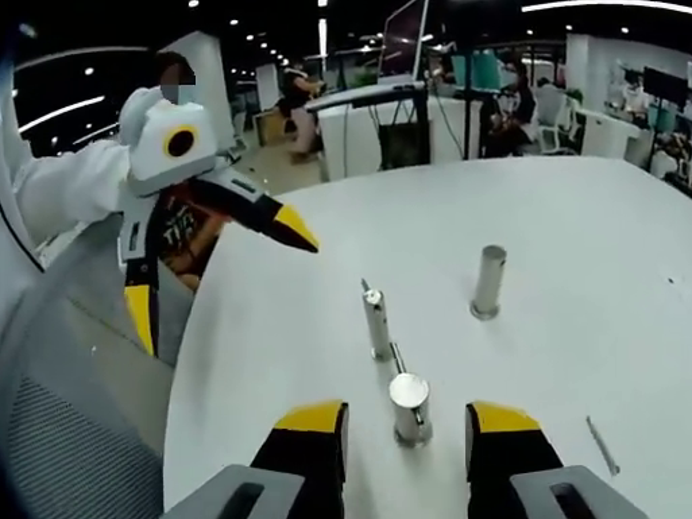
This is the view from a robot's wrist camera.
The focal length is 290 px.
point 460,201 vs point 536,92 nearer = point 460,201
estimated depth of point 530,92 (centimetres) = 168
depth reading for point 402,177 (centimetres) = 53
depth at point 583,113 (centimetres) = 211
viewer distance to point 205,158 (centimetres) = 21
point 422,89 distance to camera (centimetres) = 54
